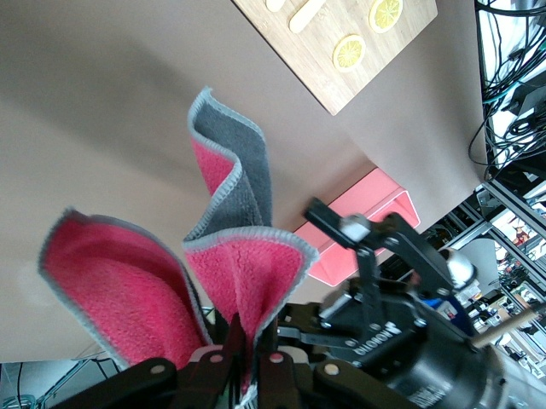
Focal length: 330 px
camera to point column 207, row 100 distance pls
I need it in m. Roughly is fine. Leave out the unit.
0.19
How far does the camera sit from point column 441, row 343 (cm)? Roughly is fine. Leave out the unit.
26
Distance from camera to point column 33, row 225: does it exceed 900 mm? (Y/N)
N
